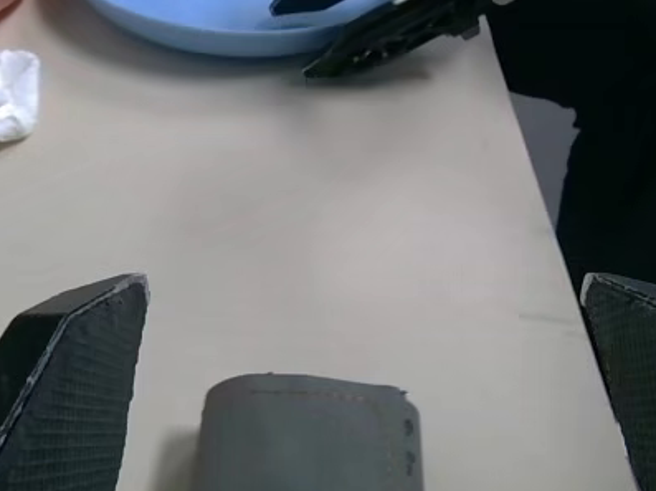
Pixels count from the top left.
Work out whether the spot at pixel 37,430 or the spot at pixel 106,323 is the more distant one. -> The spot at pixel 106,323.
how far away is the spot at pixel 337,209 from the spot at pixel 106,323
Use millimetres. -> 185 mm.
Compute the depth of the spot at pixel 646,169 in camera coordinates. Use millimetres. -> 751 mm.
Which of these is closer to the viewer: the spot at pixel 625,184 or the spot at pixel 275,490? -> The spot at pixel 275,490.
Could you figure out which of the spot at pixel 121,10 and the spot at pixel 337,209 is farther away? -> The spot at pixel 121,10.
